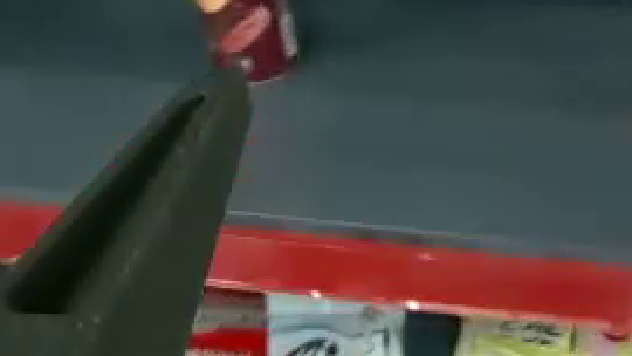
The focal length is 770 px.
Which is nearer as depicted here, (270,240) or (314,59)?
(270,240)

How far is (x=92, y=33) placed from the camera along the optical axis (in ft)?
2.385

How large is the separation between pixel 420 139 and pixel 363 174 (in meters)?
0.051

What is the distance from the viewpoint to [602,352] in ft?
2.209

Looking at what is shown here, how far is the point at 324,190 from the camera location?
50.8cm

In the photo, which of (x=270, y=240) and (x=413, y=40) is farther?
(x=413, y=40)

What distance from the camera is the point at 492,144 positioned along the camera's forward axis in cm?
51.7

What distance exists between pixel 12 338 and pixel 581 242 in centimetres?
39.6

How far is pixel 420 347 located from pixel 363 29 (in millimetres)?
406

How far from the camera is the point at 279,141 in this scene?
55.6cm

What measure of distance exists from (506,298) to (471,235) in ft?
0.140

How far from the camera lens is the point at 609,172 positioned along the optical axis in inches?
18.75

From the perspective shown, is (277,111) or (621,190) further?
(277,111)

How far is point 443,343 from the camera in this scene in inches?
35.13

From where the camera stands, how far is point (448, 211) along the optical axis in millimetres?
474

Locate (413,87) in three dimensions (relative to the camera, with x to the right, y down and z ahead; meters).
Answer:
(0.075, -0.068, 0.583)

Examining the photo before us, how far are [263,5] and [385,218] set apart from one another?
7.62 inches

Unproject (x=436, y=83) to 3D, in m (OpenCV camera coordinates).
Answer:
(0.094, -0.072, 0.584)

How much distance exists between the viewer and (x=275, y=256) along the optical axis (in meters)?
0.496

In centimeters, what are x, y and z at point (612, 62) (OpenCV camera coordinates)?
(23.2, -9.0, 56.9)

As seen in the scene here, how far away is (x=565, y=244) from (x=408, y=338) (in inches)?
19.47
